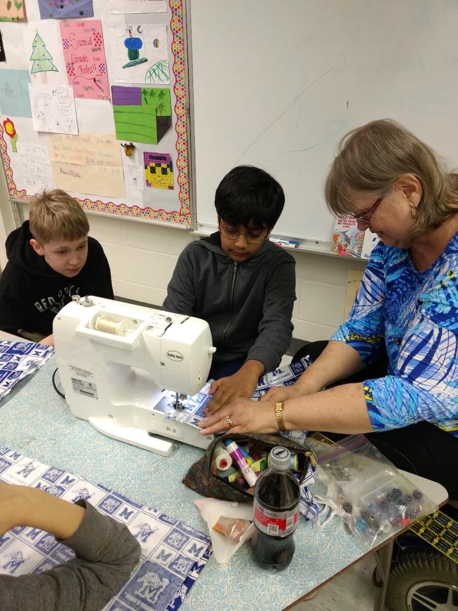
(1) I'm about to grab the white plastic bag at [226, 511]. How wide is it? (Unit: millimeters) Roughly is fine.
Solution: roughly 97 millimeters
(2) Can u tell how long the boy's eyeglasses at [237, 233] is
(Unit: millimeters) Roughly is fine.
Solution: I'd say 119 millimeters.
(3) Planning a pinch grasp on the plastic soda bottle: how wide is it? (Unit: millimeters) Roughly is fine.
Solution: The plastic soda bottle: about 68 millimeters.
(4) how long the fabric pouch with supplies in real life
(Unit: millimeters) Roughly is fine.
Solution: Estimated 227 millimeters.
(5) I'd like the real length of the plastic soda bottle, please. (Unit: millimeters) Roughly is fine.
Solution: Looks like 188 millimeters.
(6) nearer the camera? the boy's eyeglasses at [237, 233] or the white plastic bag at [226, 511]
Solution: Looks like the white plastic bag.
